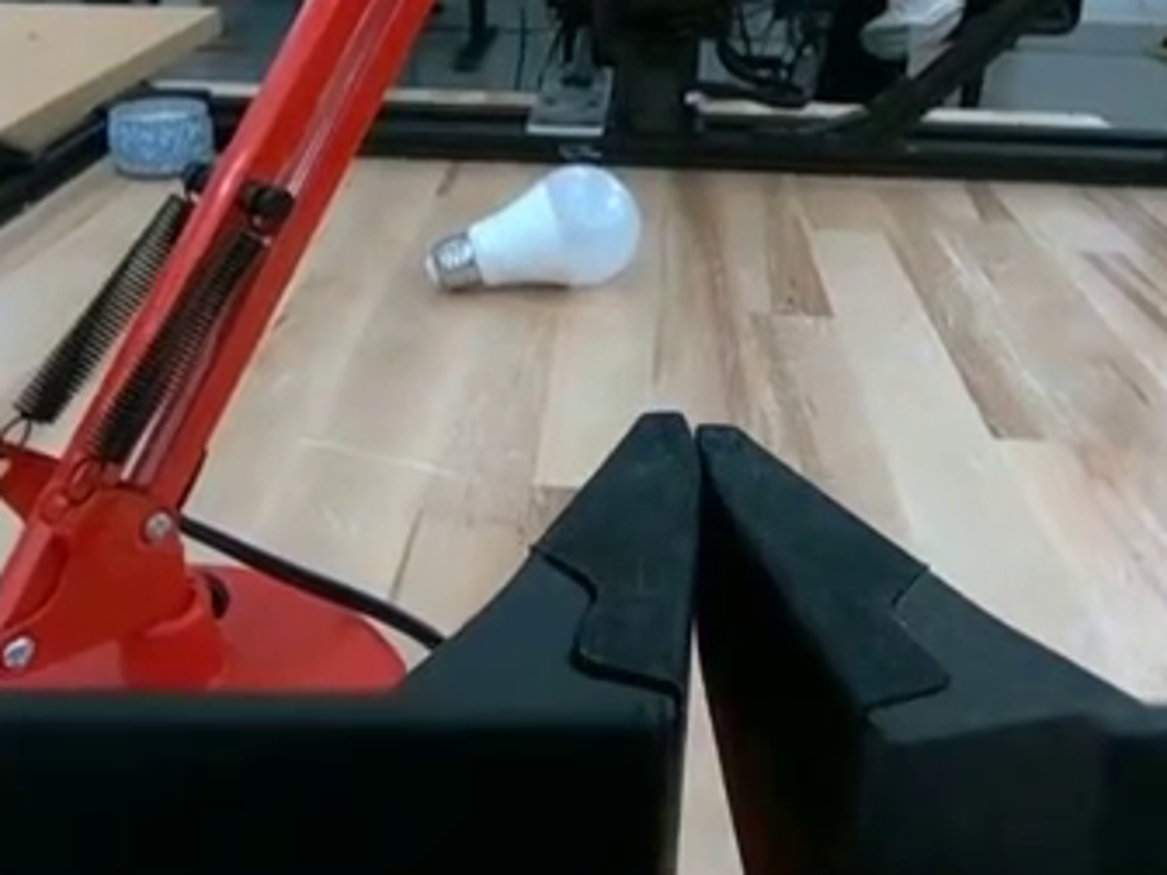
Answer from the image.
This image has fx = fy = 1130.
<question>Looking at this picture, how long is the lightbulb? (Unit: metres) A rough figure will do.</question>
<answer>0.08 m</answer>
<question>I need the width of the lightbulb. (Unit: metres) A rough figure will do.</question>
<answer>0.05 m</answer>
